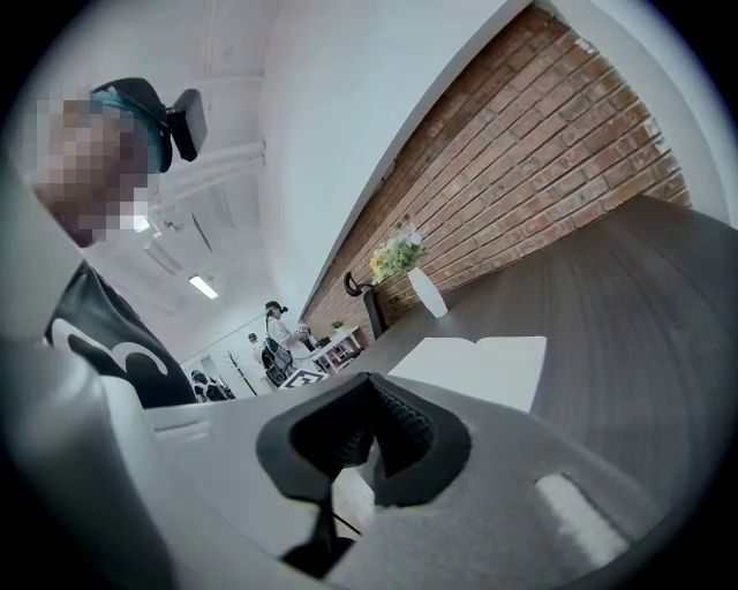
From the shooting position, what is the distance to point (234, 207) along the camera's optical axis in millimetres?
1966

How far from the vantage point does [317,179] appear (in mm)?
961

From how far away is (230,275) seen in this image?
10.775 ft

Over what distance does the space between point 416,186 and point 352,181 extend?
0.318 meters

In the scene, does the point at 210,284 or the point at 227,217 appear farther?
the point at 210,284

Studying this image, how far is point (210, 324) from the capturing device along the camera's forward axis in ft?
10.849

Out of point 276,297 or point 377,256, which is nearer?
point 377,256

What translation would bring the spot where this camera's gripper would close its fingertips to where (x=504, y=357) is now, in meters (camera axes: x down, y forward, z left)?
(0.062, 0.140, -0.240)

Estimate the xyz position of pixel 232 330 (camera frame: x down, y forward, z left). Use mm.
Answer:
(945, 3552, 3349)

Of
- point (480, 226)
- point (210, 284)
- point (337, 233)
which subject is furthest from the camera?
point (210, 284)

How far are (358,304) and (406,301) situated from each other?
0.635m

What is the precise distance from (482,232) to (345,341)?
5.335 ft

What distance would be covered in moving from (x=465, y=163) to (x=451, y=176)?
0.077 metres

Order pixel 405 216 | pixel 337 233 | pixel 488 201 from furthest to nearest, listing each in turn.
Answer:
1. pixel 337 233
2. pixel 405 216
3. pixel 488 201

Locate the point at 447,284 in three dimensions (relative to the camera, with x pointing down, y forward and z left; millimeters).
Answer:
(-38, 840, -397)

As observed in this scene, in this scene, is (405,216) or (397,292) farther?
(397,292)

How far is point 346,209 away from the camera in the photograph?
3.000ft

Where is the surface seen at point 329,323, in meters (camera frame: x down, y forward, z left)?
(0.500, 2.670, 0.637)

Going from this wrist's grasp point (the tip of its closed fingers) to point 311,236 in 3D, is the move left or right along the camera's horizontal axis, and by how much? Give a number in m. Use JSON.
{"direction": "left", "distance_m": 0.475}

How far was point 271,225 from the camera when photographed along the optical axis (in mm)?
2111

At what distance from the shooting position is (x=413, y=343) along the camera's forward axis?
1.890 feet

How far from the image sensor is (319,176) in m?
0.932

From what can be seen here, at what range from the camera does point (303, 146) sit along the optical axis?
2.917ft

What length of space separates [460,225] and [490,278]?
0.818 ft

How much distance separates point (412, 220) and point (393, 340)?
1.899 ft

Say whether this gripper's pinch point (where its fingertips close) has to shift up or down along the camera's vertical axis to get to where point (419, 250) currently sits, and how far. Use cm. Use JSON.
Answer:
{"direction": "up", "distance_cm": 19.7}

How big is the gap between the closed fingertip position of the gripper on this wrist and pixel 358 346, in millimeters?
1788
